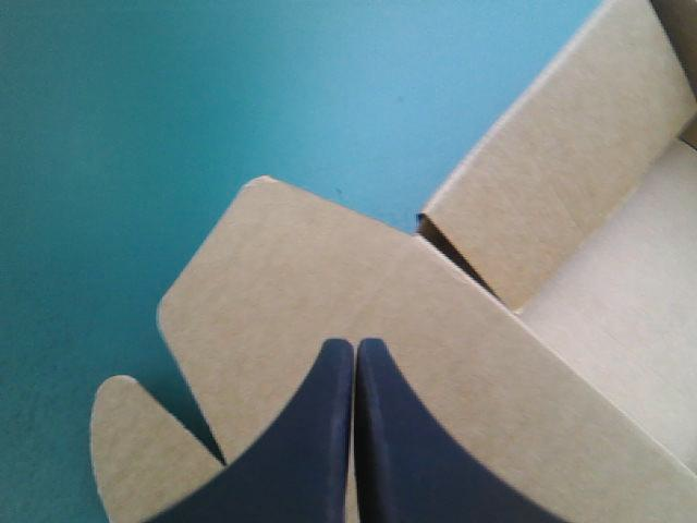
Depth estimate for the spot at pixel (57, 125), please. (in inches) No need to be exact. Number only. 18
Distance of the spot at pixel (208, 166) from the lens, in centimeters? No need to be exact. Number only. 42
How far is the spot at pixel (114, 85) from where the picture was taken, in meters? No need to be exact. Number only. 0.45
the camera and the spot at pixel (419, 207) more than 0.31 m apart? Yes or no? Yes.
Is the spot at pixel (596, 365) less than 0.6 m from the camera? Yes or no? Yes.
